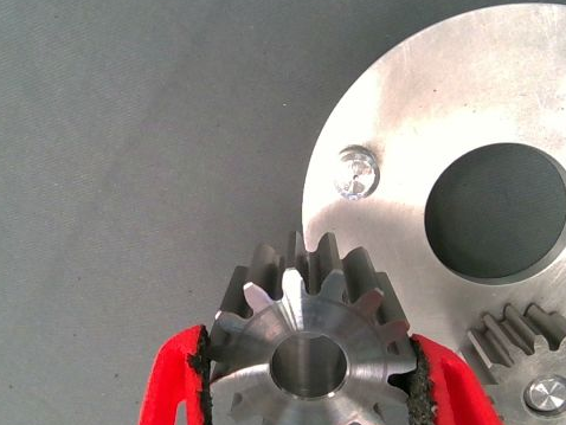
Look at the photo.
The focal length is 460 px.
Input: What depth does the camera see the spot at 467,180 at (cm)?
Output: 16.7 cm
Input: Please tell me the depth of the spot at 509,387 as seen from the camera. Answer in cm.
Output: 14.8 cm
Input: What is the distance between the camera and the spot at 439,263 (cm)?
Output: 16.8 cm
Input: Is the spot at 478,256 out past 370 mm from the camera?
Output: no
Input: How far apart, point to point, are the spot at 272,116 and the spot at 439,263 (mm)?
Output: 81 mm
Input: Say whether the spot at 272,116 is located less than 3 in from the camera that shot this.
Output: no
